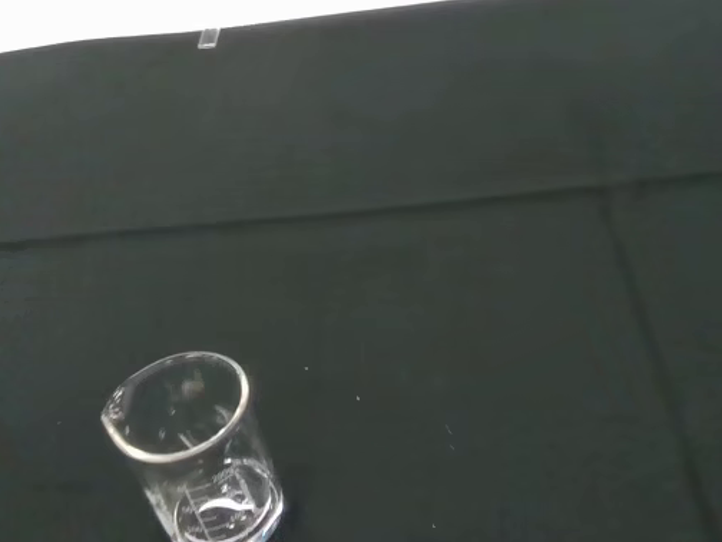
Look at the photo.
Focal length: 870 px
How much extra depth does the spot at pixel <126, 303> have over the spot at pixel <315, 473>? Answer in cm. Return JSON.
Answer: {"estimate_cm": 13.4}
which is deeper the spot at pixel <50, 481> or the spot at pixel <407, 172>
Return JSON.
Answer: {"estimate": "spot at pixel <407, 172>"}
What's the camera depth reading for the spot at pixel <613, 445>? Answer in cm. Return JSON.
Answer: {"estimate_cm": 48.7}
Is distance camera to the spot at pixel <642, 525> smaller than 90 centimetres? Return JSON.
Answer: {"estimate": true}
Could you estimate how far the spot at pixel <295, 131> is from the camera? Answer in cm. Return JSON.
Answer: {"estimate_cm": 78.1}
How much is the distance from the spot at pixel <642, 525> to the spot at pixel <613, 445>? Answer in cm. Return JSON.
Answer: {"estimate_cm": 5.2}
